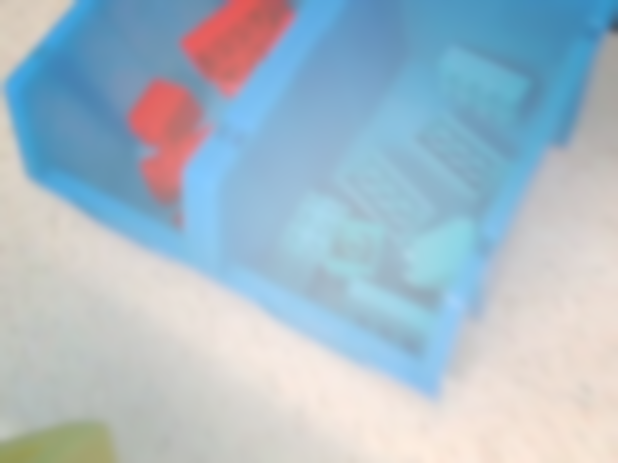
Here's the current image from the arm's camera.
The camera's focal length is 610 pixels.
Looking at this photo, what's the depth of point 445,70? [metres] 0.412
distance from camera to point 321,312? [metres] 0.338
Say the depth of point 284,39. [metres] 0.349
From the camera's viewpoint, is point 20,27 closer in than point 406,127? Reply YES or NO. NO
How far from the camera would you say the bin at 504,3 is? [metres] 0.357
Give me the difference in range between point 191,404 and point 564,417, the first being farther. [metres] 0.058
